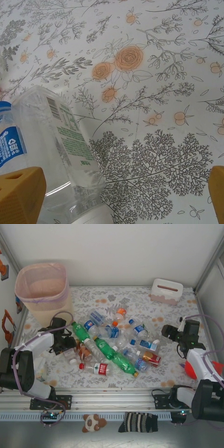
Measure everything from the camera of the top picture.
Operator: Is the blue-labelled bottle at <5, 145> beyond where the jaws end up after a 5 cm advance along their pointing direction?
Robot: yes
Operator: Which way, and how far, should the hand shift sideways to be centered on the blue-labelled bottle at <5, 145>?
Robot: Approximately 12.7 cm left.
